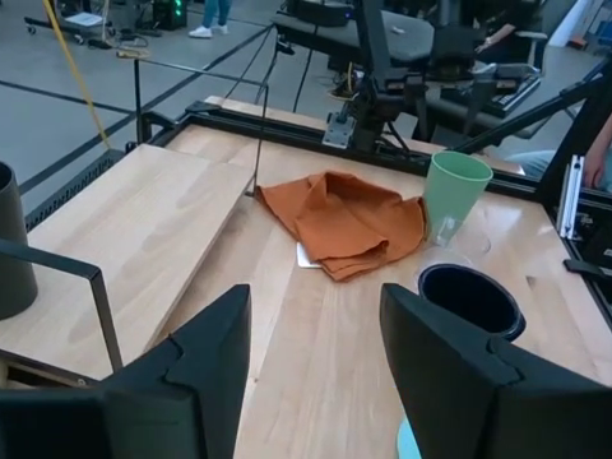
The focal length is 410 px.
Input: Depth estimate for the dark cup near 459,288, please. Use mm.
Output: It's about 459 millimetres away.
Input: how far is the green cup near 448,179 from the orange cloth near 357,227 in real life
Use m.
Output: It's about 0.143 metres.
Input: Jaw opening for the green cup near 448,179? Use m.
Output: 0.068 metres or so.
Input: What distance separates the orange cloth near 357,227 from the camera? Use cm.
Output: The depth is 62.3 centimetres.
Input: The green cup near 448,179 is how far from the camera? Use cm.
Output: Around 56.3 centimetres.
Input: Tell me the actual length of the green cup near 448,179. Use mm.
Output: Approximately 121 millimetres.
